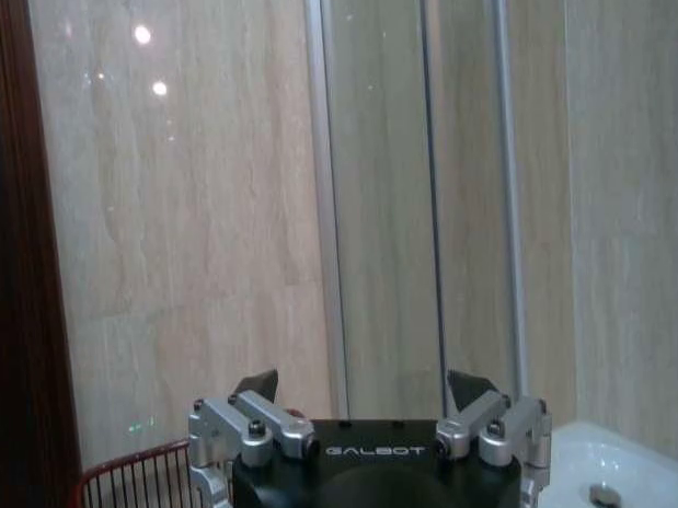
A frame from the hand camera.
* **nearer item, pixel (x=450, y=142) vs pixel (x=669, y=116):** pixel (x=450, y=142)
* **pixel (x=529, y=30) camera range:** 1098 millimeters
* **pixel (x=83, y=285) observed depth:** 671 millimeters
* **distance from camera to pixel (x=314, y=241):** 843 millimeters
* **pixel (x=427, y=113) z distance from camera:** 486 millimeters
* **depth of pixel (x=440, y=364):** 507 millimeters
